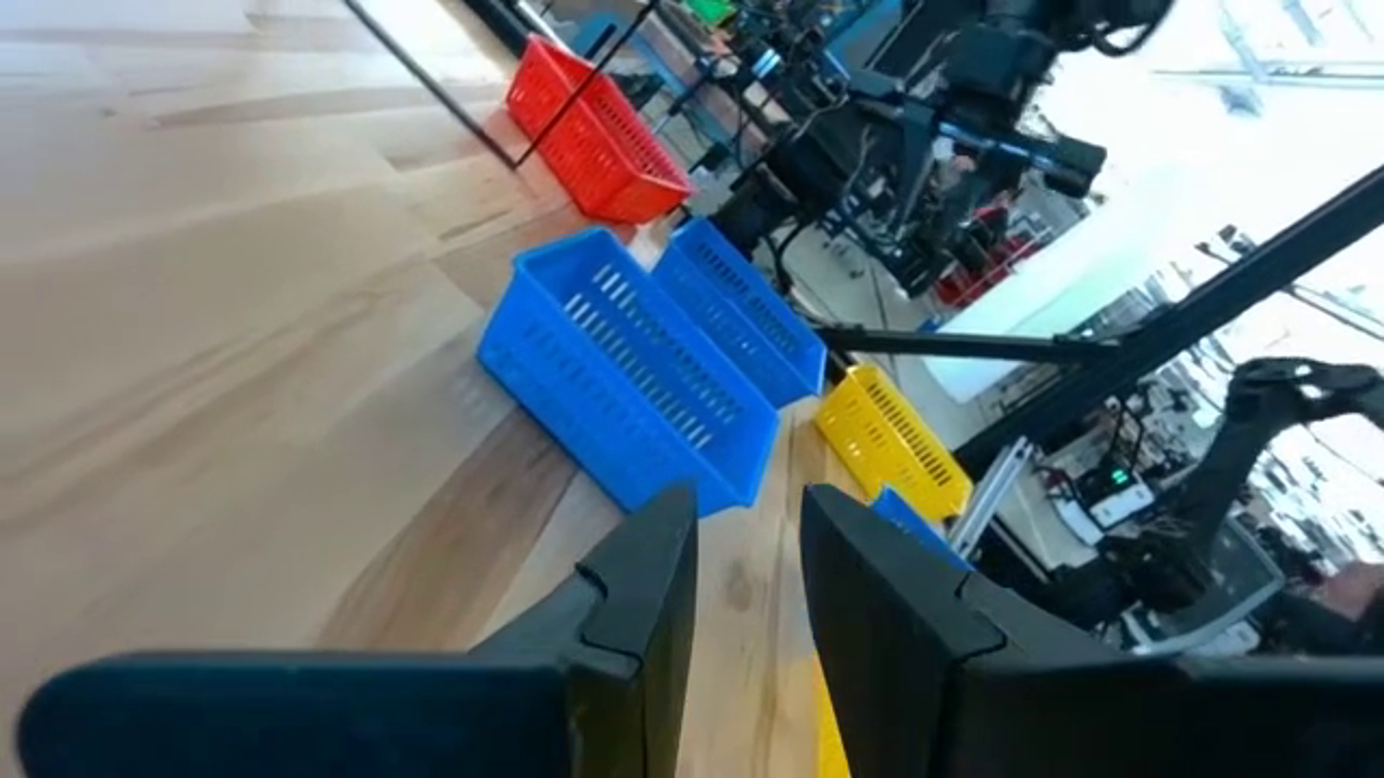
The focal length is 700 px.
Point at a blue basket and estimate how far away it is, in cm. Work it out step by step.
Position in the image: (593, 349)
Opposite edges: (515, 265), (741, 505)
Size in the image = √((741 − 515)² + (505 − 265)²) = 330 px
Real size ≈ 14.6 cm
Distance from the camera = focal length × real size / size in the image = 700 × 14.6 / 330 = 31.0 cm
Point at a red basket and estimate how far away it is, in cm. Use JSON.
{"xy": [617, 171], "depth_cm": 54.5}
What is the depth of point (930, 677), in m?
0.06
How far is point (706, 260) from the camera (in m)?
0.56
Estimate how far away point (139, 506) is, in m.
0.19
